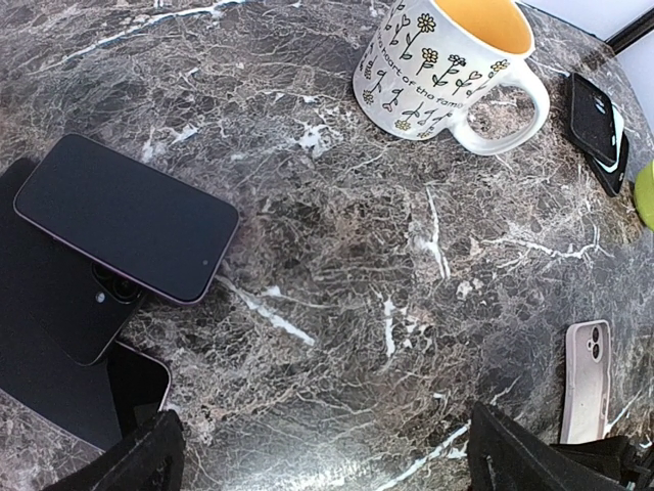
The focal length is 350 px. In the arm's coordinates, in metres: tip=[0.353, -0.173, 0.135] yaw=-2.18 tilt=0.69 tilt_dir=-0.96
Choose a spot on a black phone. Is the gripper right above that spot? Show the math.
Black phone: at (159, 232)
Going straight down, the gripper lands at: (271, 377)
Gap right in the image ≈ -0.070 m
Gap up in the image ≈ 0.084 m
Image right, in the arm's axes = (cos(yaw), sin(yaw)) = (cos(-2.18), sin(-2.18)) = (-0.572, -0.820)
Image up, in the arm's axes = (-sin(yaw), cos(yaw)) = (0.820, -0.572)
Move = gap right × image right + gap up × image up = -0.070 × (-0.572, -0.820) + 0.084 × (0.820, -0.572) = (0.109, 0.009) m
Target = tip + move = (0.353, -0.173) + (0.109, 0.009) = (0.462, -0.164) m
Distance to move = √(0.109² + 0.009²) = 0.109 m
Lined up (within 0.02 m)? 0.109 ≥ 0.02, so no
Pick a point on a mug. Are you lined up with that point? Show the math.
Mug: at (436, 55)
Going straight down, the gripper lands at: (271, 377)
Gap right in the image ≈ 0.075 m
Gap up in the image ≈ 0.173 m
Image right, in the arm's axes = (cos(yaw), sin(yaw)) = (cos(-2.18), sin(-2.18)) = (-0.572, -0.820)
Image up, in the arm's axes = (-sin(yaw), cos(yaw)) = (0.820, -0.572)
Move = gap right × image right + gap up × image up = 0.075 × (-0.572, -0.820) + 0.173 × (0.820, -0.572) = (0.099, -0.160) m
Target = tip + move = (0.353, -0.173) + (0.099, -0.160) = (0.452, -0.333) m
Distance to move = √(0.099² + (-0.160)²) = 0.188 m
Lined up (within 0.02 m)? 0.188 ≥ 0.02, so no
